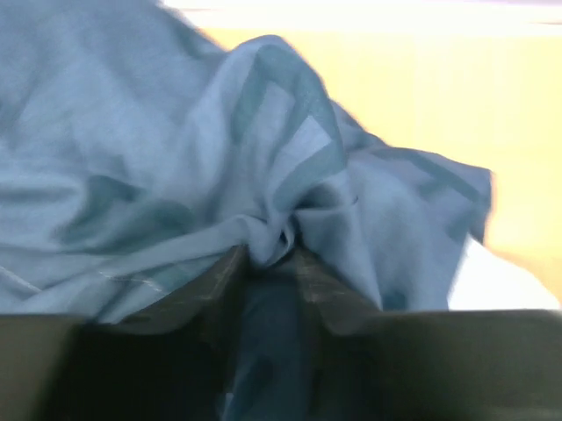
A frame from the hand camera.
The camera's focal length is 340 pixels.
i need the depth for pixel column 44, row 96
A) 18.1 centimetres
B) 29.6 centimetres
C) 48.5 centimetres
A
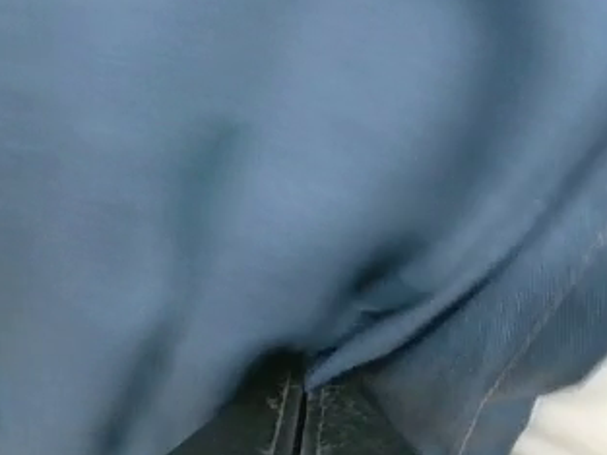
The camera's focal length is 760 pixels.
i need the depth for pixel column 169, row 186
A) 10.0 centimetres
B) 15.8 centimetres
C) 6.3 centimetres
B
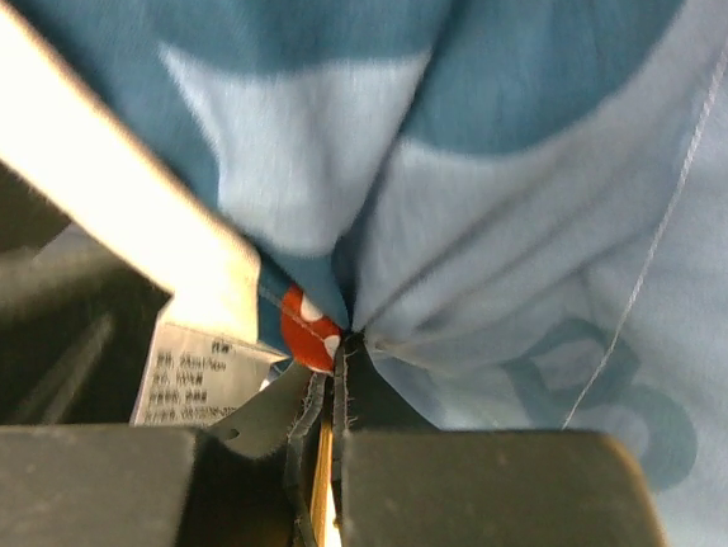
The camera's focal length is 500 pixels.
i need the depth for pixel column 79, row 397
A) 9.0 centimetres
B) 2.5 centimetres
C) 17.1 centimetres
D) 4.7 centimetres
A
